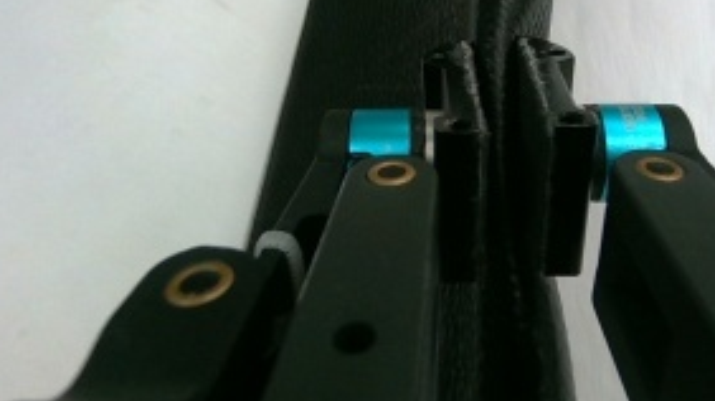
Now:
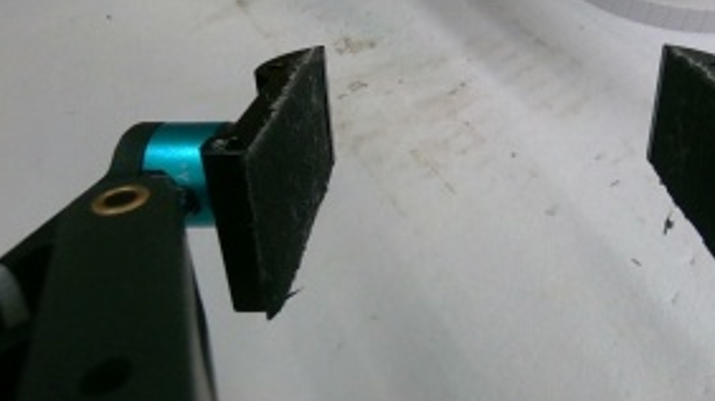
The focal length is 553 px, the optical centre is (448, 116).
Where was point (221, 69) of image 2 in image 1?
out of view
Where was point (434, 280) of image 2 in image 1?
[261, 57]
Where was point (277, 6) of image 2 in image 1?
out of view
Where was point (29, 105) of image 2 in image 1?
out of view
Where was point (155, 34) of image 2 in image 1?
out of view
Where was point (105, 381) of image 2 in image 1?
on the gripper
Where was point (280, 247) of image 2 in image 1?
on the gripper
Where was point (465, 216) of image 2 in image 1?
out of view
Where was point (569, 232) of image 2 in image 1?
out of view
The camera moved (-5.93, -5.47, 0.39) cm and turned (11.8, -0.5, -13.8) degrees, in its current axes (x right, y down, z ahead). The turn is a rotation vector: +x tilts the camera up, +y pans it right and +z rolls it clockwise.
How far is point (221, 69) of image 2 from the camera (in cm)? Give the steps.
Same point in image 1: out of view, so can't triangulate
Depth by eye ≈ 27.3 cm
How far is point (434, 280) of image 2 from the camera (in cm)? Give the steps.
Same point in image 1: (261, 57)
Lens distortion: small
Without the rotation = (261, 57) rotated by (-11.8, 0.5, 13.8) degrees = (274, 128)
Shift in x = 274 - 434 = -160 px
Pixels from centre = 274 - 448 = -174 px
Depth = (focal length × move right - pixels from centre × move ahead) / shift = (553 × (-5.93) - (-174) × 0.39) / (-160) = (-3279.29 - (-67.86)) / (-160) = -3211.43 / (-160) = 20.1 cm
